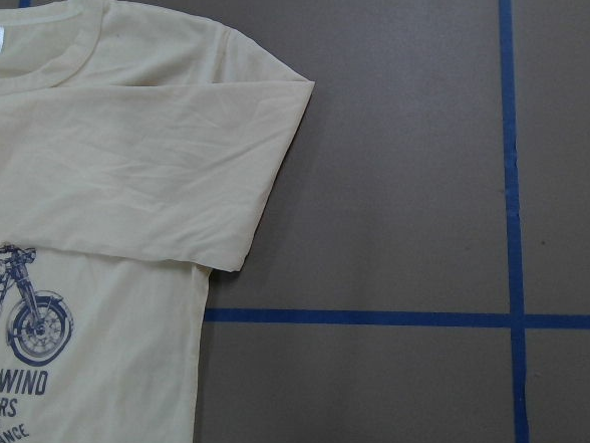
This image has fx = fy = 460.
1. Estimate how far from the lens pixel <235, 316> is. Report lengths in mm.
344 millimeters
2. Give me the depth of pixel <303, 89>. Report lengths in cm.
35.6 centimeters
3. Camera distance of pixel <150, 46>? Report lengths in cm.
38.2 centimeters
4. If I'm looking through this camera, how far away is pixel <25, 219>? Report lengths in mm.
363 millimeters
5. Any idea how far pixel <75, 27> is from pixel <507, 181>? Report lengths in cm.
36.9 centimeters
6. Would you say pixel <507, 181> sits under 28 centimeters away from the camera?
no
